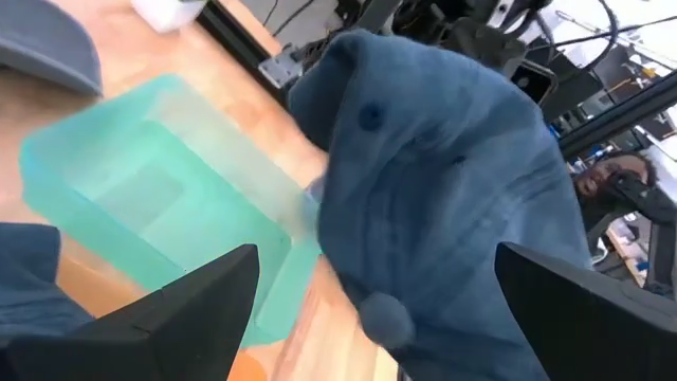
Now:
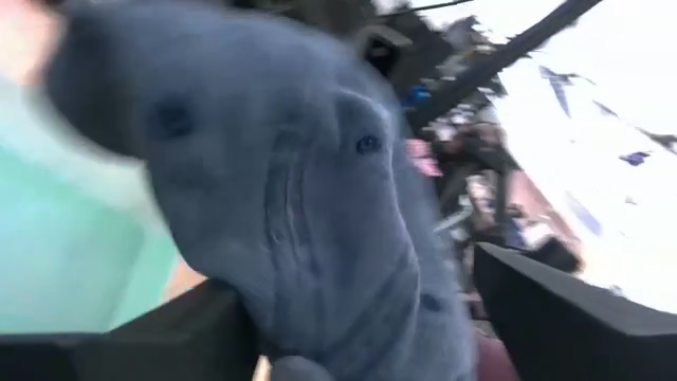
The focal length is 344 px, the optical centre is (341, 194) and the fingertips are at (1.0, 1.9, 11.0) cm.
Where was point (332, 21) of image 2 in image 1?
[480, 54]
